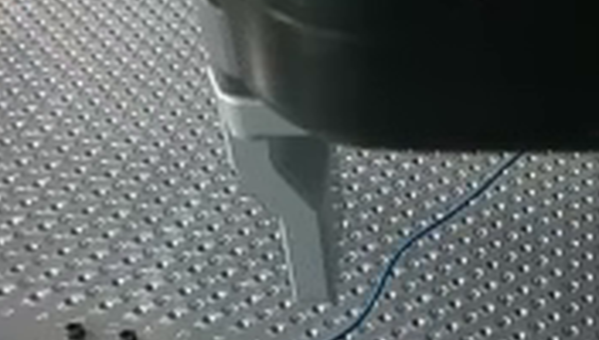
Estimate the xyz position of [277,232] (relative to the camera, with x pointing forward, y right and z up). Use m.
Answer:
(0.664, -0.014, -0.040)

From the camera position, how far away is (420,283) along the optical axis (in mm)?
626

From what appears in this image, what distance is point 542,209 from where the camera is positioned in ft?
2.242

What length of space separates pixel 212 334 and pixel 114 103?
252 millimetres

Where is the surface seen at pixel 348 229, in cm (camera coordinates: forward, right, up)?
(66.8, 3.2, -3.8)

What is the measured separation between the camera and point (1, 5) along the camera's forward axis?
0.899 metres

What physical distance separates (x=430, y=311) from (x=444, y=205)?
0.103 meters

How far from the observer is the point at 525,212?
0.679m

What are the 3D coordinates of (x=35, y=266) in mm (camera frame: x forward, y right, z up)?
(641, -156, -59)

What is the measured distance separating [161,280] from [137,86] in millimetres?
217

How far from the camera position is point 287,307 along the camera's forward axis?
0.611 meters

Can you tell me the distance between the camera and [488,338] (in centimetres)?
58.7

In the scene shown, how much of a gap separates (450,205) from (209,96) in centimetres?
21.3

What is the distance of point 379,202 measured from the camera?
0.689 meters

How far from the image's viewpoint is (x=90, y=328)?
600 mm

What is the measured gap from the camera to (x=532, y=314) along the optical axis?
60.2 cm
